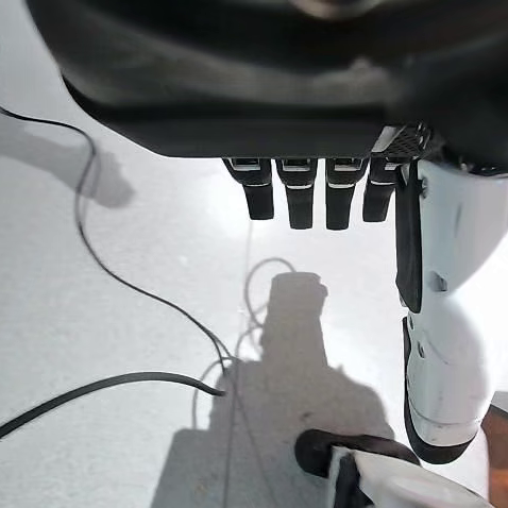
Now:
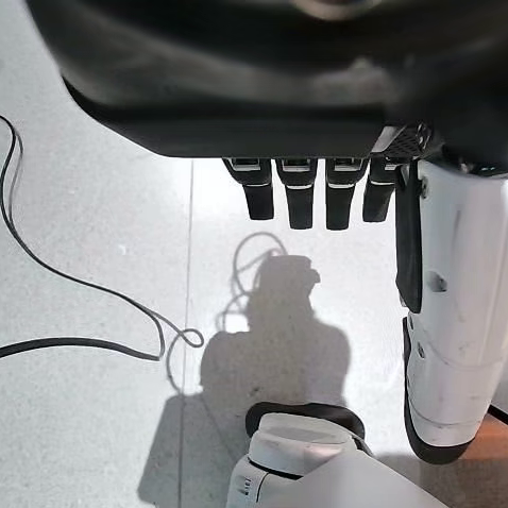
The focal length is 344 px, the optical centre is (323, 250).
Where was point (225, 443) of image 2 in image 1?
[273, 469]
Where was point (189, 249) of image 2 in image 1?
[247, 264]
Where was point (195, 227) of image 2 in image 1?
[253, 244]
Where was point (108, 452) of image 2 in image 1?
[156, 467]
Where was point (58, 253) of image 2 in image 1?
[123, 261]
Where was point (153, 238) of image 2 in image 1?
[213, 252]
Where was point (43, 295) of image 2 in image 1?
[105, 302]
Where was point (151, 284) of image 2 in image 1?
[208, 297]
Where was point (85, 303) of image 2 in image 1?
[144, 312]
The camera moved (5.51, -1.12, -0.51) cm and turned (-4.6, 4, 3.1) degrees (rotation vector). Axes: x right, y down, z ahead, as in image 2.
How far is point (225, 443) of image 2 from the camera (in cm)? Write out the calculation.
Match in image 1: (273, 469)
Lens distortion: small
Without the rotation = (273, 469) rotated by (4.6, -4, -3.1) degrees = (262, 437)
Parallax in x = 262 − 225 = 37 px
Pixels from centre = 262 − 323 = -61 px
Depth = (focal length × move right − pixels from centre × move ahead) / parallax = (344 × 5.51 − (-61) × (-0.51)) / 37 = (1895.44 − 31.11) / 37 = 1864.33 / 37 = 50.4 cm
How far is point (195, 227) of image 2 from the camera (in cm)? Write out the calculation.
Match in image 1: (253, 244)
Lens distortion: small
Without the rotation = (253, 244) rotated by (4.6, -4, -3.1) degrees = (226, 220)
Parallax in x = 226 − 195 = 31 px
Pixels from centre = 226 − 323 = -97 px
Depth = (focal length × move right − pixels from centre × move ahead) / parallax = (344 × 5.51 − (-97) × (-0.51)) / 31 = (1895.44 − 49.47) / 31 = 1845.97 / 31 = 59.5 cm
